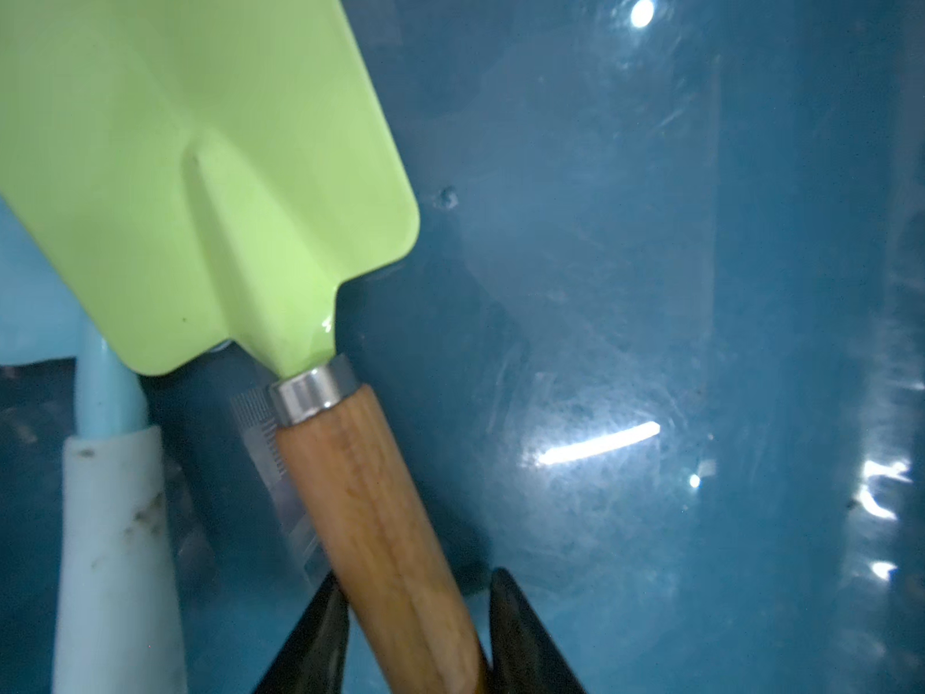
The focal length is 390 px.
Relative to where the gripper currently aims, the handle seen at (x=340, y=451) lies 2 cm to the left and 4 cm up.
